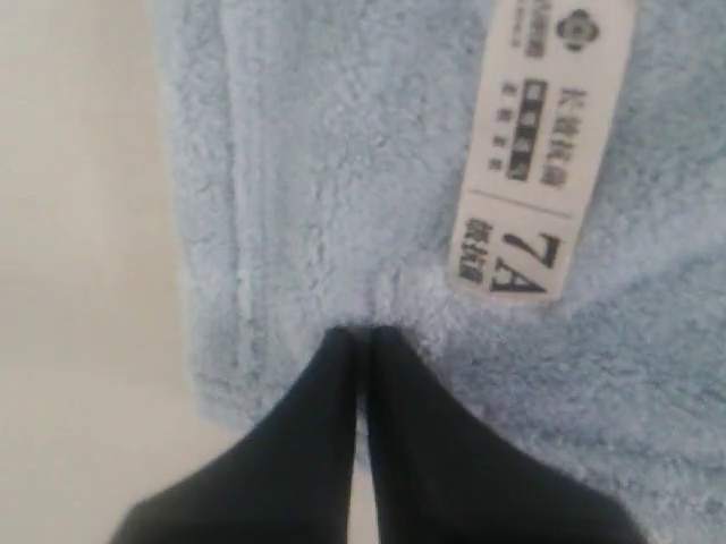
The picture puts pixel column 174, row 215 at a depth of 0.134 m.
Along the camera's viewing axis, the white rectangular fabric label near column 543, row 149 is 0.088 m out.
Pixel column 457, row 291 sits 0.109 m from the camera.
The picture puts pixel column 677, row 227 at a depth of 0.090 m.
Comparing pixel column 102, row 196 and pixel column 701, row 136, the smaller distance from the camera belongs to pixel column 701, row 136.
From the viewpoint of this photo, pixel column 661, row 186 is 0.088 m away.
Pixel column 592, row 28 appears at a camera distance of 0.080 m.
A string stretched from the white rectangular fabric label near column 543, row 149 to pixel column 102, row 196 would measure 0.107 m.
